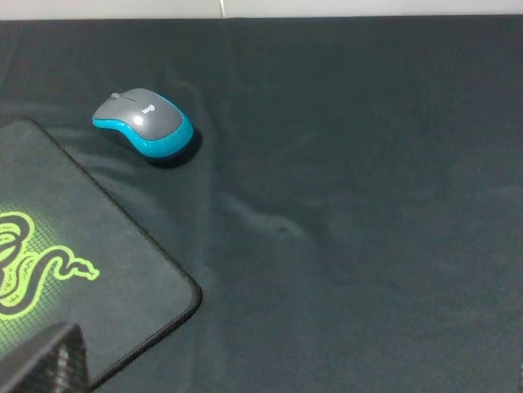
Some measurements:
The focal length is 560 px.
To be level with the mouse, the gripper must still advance 36 centimeters.
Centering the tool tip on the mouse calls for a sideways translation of 11 centimeters left.
